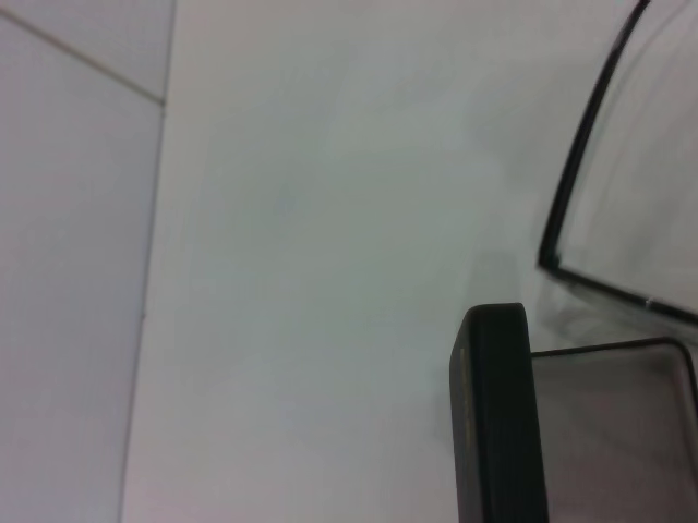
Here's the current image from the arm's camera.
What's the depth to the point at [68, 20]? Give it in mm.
The camera is 391 mm from the point at [68, 20].
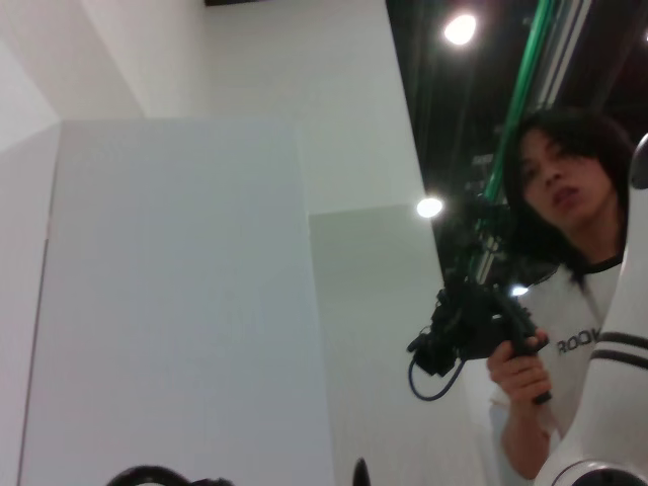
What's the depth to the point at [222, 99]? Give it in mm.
The camera is 2241 mm from the point at [222, 99].
